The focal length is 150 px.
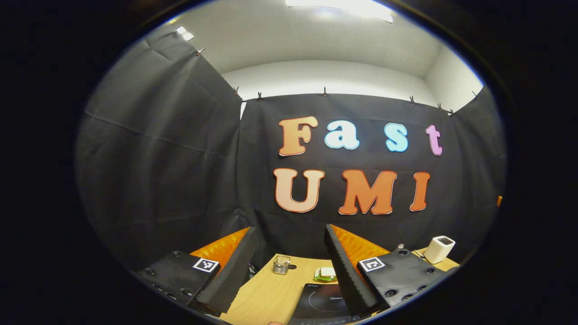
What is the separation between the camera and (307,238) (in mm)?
841

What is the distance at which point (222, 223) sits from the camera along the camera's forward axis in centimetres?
85.5

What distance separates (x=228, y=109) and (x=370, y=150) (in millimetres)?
1117

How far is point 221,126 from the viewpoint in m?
0.955

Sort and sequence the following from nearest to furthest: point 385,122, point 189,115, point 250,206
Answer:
point 189,115 → point 385,122 → point 250,206

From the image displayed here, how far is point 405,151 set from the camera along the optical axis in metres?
0.737

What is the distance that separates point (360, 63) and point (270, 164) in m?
1.942

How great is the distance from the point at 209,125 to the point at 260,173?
54.8 centimetres

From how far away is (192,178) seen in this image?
667 millimetres

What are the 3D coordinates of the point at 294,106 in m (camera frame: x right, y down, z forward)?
(0.051, -0.547, 1.118)

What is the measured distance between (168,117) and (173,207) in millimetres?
496

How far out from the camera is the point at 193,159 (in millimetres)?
683

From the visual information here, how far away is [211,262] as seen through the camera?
6.5 centimetres

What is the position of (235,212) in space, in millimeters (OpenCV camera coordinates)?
(-410, 436, 1026)

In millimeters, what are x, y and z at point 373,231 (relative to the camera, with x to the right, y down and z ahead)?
(521, 468, 684)

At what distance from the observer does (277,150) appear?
3.456ft

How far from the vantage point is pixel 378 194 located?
0.728m

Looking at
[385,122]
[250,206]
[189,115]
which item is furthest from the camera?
[250,206]

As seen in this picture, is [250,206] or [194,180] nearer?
[194,180]

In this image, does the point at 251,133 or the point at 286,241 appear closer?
the point at 286,241

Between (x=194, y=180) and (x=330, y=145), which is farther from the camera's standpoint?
(x=330, y=145)

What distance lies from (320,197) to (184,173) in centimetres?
80.7

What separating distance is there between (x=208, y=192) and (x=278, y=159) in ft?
1.799
